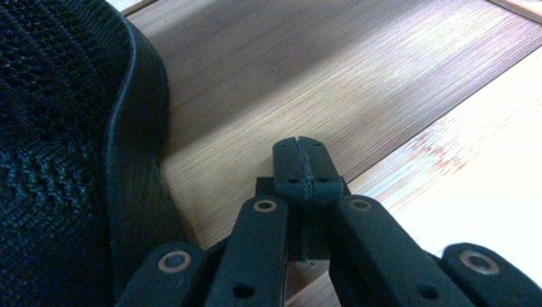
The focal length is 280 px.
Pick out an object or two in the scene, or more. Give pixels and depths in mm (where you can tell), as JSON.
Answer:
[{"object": "black shoe", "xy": [63, 147]}, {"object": "shelf board", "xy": [332, 70], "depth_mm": 141}]

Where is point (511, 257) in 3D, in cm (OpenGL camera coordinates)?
(8.2, -3.5, -9.4)

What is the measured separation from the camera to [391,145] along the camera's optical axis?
11.5 cm

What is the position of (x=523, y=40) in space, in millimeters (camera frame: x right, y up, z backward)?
(117, 53, -128)

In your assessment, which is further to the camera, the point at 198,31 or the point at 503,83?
the point at 198,31

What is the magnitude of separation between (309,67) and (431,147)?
70mm

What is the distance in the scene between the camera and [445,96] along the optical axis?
4.81 inches

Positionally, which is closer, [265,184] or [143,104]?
[265,184]

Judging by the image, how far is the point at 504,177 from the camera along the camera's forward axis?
107mm

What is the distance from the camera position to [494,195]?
4.11 inches

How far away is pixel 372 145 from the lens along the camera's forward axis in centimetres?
11.7

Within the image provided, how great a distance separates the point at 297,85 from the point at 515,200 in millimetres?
101

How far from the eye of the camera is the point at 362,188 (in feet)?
0.37

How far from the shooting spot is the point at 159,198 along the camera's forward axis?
99mm

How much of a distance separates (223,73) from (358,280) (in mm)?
126

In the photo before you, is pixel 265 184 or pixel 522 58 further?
pixel 522 58

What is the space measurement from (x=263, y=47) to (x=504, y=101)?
0.387 ft

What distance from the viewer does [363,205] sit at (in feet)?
0.23
